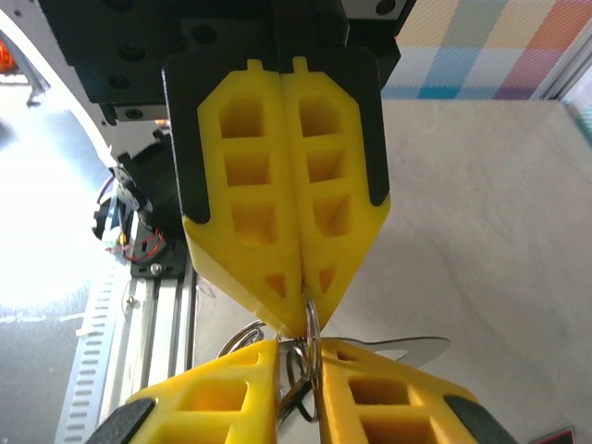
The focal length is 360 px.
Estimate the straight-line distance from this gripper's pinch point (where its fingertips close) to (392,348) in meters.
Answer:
0.402

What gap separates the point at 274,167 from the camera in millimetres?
83

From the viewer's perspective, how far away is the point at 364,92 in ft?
0.292

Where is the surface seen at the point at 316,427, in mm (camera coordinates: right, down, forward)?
(28, 227, 401)

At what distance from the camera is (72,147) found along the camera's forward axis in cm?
59.1

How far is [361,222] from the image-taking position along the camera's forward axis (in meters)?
0.088

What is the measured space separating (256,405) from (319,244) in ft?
0.122

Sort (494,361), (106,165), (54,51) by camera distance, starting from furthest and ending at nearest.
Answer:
1. (494,361)
2. (106,165)
3. (54,51)

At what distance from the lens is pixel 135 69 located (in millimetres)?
99

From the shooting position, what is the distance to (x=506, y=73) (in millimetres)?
747

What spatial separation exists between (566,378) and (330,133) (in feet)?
1.747

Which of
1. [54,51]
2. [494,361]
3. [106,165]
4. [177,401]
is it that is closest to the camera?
[177,401]

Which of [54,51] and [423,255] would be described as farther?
[423,255]

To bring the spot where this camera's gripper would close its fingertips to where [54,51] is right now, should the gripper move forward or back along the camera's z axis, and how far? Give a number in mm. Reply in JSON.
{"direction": "forward", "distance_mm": 245}

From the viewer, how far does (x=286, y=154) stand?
84 millimetres

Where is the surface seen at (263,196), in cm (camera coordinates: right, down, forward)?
(-0.6, -0.6, 8.2)

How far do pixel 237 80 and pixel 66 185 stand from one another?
1.895 ft

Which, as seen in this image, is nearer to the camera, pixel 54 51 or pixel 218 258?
pixel 218 258

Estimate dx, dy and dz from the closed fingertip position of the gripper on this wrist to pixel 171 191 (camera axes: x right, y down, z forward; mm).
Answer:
(-142, -72, 332)

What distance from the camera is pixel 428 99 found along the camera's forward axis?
787 millimetres

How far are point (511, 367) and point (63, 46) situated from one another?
54.1 centimetres

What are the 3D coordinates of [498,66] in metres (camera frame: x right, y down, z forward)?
(0.418, -0.319, 0.730)

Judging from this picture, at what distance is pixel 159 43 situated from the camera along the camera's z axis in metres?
0.092

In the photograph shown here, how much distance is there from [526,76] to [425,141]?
0.319 m

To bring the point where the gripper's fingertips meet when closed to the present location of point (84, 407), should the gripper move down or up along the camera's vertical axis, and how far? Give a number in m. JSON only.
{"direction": "down", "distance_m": 0.169}

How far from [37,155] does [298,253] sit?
0.653m
